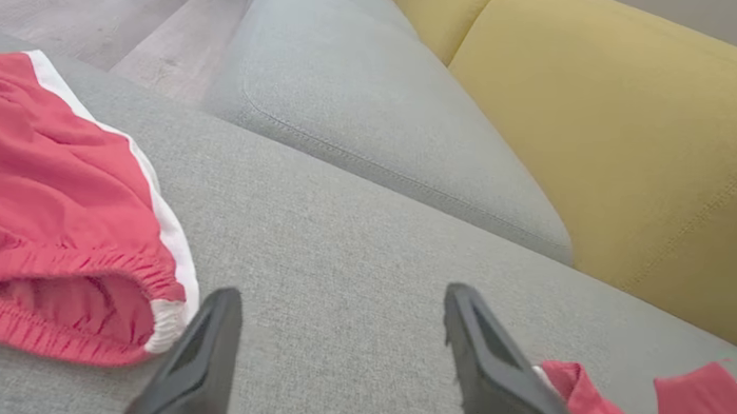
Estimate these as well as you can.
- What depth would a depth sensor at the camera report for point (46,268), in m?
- Roughly 0.19 m.
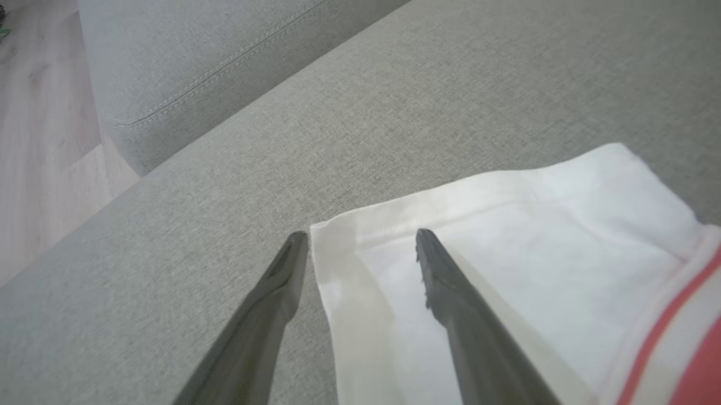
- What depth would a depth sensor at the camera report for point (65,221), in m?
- Roughly 0.72 m.
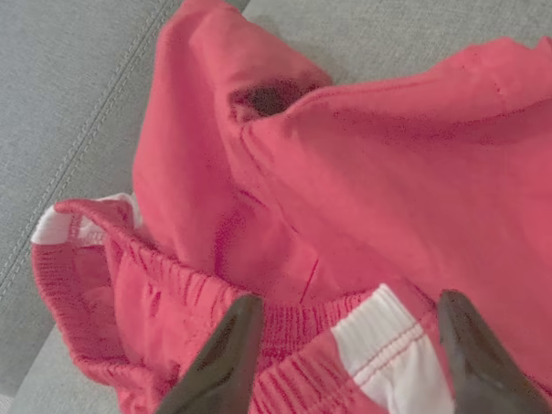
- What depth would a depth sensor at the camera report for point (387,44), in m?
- Roughly 0.21 m.
